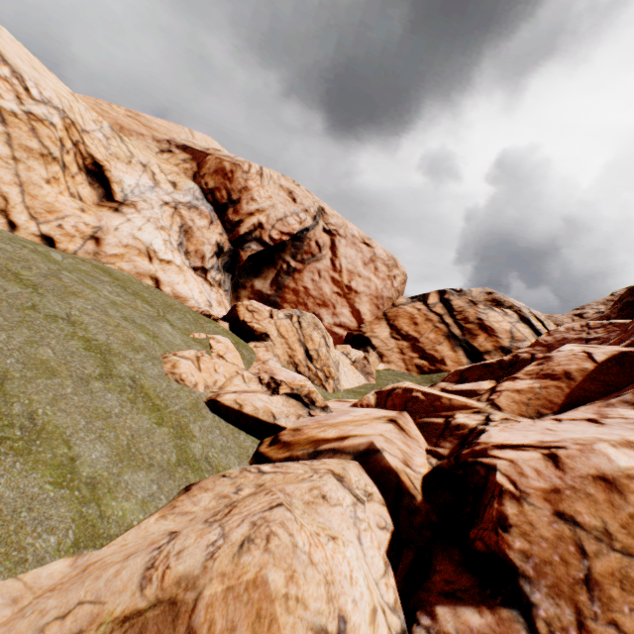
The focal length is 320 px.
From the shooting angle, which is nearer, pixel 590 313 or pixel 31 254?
pixel 31 254

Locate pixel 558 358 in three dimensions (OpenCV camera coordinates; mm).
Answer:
(10998, 1874, 14453)

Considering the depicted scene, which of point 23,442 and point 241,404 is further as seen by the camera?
point 241,404

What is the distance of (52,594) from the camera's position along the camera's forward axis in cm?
466

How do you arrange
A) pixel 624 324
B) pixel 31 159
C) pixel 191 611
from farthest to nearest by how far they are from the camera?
pixel 624 324 > pixel 31 159 > pixel 191 611

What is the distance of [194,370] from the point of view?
40.4ft

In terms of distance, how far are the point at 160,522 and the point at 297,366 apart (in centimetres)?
1422

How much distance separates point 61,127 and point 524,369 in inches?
1130

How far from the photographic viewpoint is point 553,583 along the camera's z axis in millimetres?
5297

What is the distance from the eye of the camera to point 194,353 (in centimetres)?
1345

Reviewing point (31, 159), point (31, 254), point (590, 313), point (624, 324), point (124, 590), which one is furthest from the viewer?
point (590, 313)

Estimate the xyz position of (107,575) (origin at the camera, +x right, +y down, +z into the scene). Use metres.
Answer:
(-3.14, 3.86, 4.75)

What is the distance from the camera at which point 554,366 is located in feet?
45.7

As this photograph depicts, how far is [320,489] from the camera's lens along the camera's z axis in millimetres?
6938

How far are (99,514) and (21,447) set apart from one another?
2181 millimetres

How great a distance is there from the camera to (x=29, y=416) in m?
7.30

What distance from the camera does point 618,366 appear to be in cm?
1303

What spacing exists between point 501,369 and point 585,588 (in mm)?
12474

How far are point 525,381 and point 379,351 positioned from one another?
64.3ft

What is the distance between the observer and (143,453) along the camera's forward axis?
27.3 ft

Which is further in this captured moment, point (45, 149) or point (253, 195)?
point (253, 195)

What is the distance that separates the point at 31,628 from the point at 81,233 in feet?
69.3

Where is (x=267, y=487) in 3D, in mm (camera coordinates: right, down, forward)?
(-1086, 3784, 7020)
